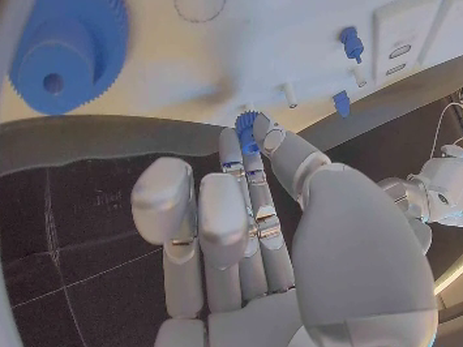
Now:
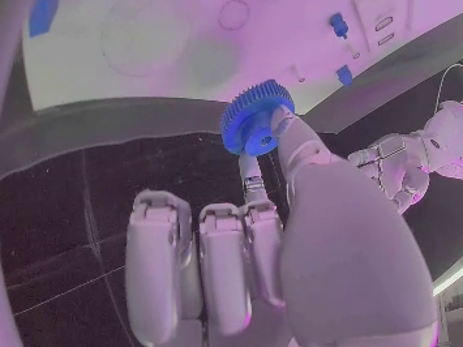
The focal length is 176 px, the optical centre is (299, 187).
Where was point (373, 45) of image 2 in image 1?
[381, 73]
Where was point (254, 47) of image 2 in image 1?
[235, 54]
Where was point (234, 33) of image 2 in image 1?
[204, 28]
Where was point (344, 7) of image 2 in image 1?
[362, 21]
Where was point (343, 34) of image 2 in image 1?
[356, 56]
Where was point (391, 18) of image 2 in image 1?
[409, 47]
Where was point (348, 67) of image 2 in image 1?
[347, 93]
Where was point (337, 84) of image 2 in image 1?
[330, 109]
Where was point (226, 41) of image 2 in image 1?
[192, 39]
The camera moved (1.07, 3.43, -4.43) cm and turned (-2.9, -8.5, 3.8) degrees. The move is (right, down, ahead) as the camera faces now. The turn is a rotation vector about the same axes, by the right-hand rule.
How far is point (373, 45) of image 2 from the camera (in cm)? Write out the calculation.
Match in image 1: (381, 73)
Lens distortion: too large to triangulate
Depth by eye ≈ 19.9 cm
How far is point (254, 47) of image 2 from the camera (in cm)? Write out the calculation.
Match in image 1: (235, 54)
Lens distortion: too large to triangulate
Depth by eye ≈ 14.1 cm
